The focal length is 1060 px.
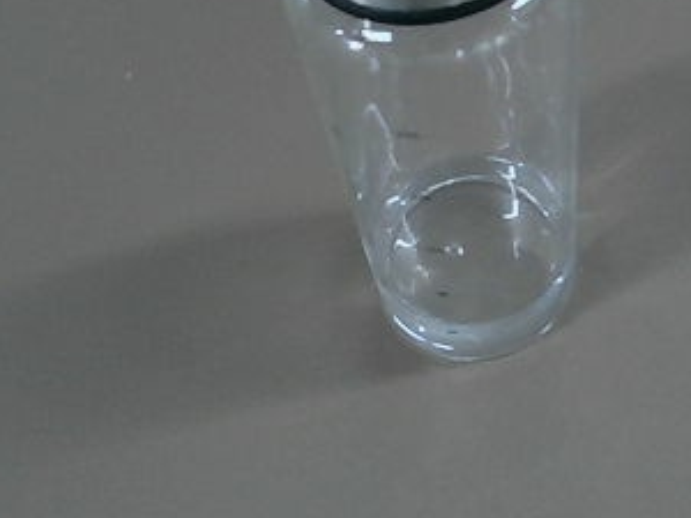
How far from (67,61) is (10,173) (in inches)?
1.94

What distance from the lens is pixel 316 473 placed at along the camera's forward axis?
1.020 feet

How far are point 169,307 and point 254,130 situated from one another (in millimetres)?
69

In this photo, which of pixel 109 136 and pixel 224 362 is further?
pixel 109 136

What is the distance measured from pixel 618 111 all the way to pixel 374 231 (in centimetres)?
12.1

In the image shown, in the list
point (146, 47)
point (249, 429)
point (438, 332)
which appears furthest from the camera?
point (146, 47)

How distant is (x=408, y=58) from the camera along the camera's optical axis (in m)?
0.195

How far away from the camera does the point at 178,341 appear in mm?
339

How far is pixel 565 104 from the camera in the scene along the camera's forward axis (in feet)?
0.764

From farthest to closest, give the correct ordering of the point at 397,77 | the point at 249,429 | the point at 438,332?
the point at 249,429 > the point at 438,332 > the point at 397,77

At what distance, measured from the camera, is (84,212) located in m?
0.368

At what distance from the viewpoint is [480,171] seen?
0.228 m

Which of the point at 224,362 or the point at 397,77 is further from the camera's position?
the point at 224,362

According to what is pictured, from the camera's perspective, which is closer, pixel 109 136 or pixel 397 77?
pixel 397 77

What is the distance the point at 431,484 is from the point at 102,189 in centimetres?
15.4

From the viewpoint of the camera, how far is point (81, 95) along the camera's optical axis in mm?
392

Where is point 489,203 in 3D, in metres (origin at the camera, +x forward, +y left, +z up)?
(0.241, -0.033, 0.013)

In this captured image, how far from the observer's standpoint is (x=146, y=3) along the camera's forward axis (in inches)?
15.99

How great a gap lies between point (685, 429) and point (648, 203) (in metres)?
0.073

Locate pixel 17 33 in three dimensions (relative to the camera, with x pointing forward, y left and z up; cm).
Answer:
(41.2, 12.3, 8.5)

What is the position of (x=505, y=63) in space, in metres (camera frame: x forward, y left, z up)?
(0.199, -0.030, 0.037)

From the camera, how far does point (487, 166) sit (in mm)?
227

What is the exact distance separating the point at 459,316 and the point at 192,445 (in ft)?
0.299
